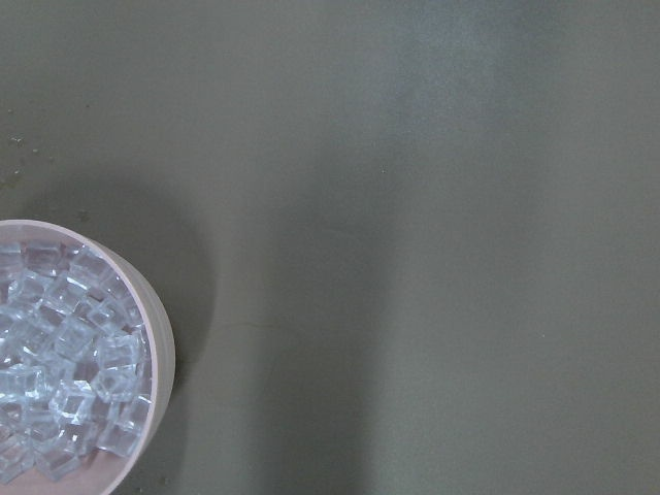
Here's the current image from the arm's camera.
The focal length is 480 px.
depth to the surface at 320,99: 0.39 m
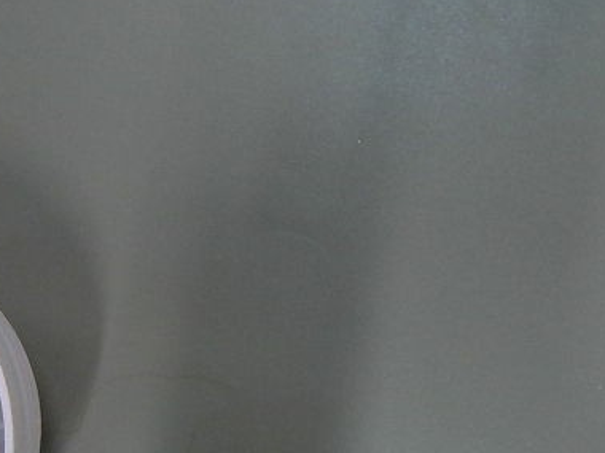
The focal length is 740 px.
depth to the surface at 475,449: 0.36 m
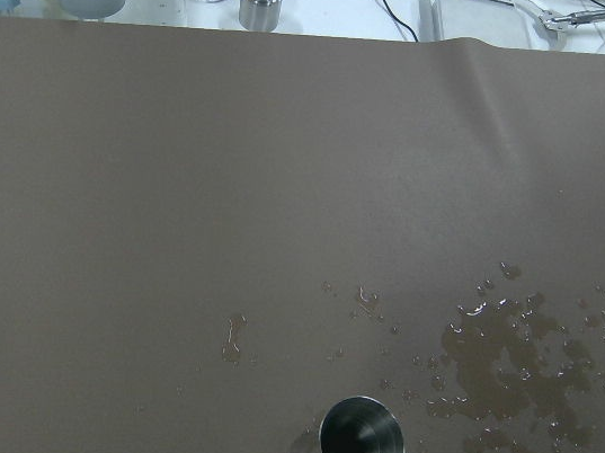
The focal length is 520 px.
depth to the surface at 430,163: 0.54 m
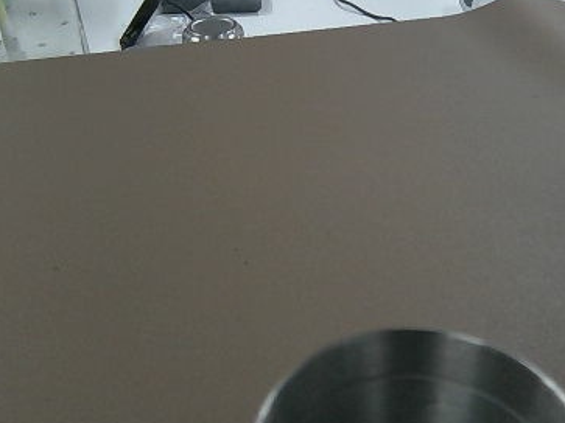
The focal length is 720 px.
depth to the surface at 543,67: 0.46 m
